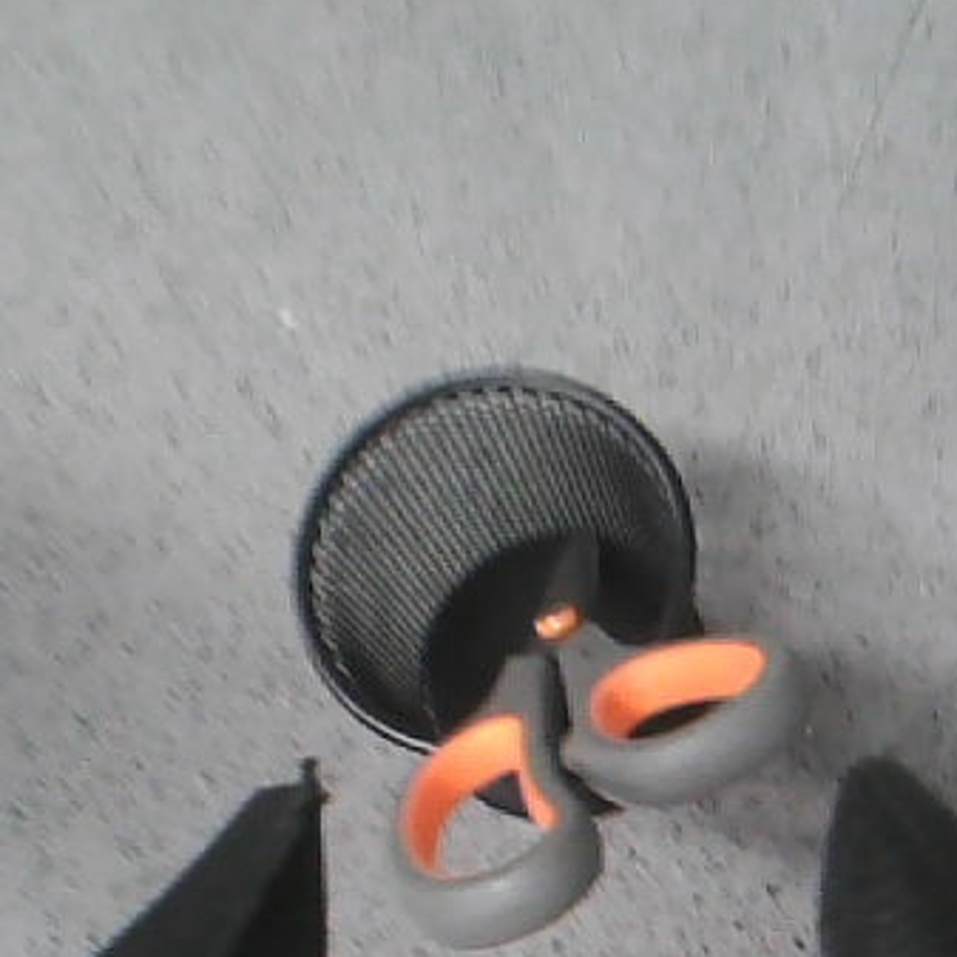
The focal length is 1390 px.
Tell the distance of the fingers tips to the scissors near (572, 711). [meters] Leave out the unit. 0.14
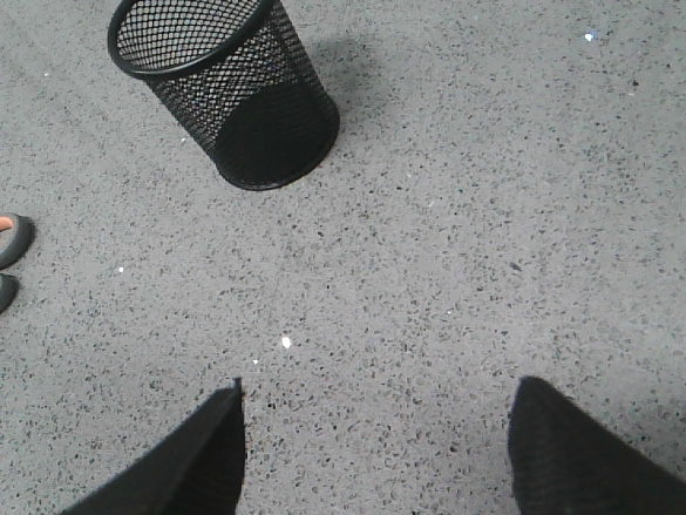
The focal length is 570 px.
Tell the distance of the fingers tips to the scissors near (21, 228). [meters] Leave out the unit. 0.35
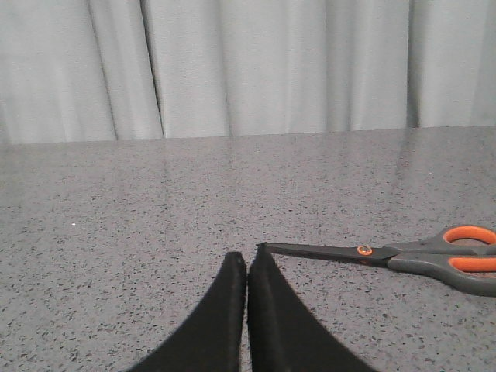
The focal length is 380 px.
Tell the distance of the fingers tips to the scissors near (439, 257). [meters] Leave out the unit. 0.21
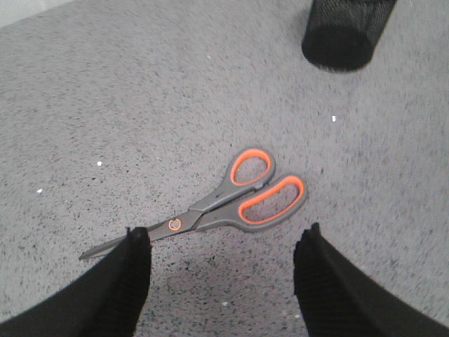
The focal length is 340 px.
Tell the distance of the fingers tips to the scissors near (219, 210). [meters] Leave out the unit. 0.18
